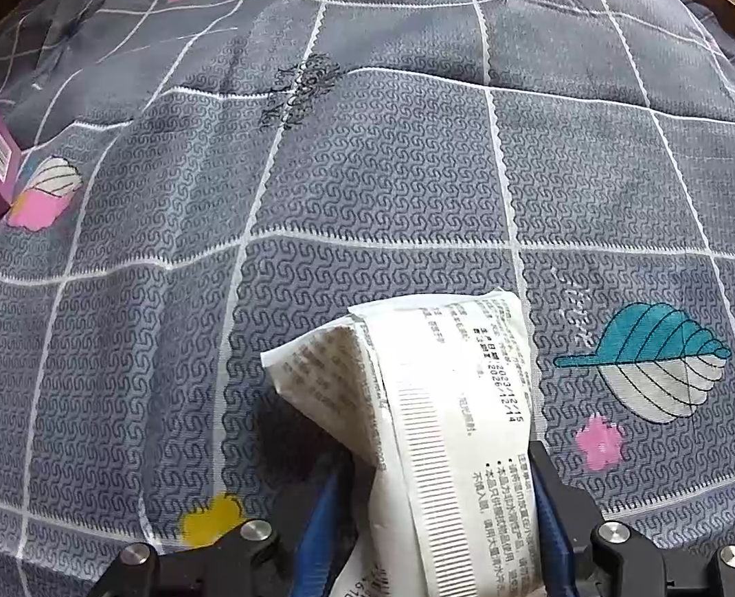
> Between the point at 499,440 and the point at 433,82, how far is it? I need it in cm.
19.0 centimeters.
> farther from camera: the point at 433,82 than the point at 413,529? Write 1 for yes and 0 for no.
1
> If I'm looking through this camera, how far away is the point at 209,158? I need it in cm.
18.8 centimeters.
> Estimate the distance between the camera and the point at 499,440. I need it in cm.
8.9 centimeters.
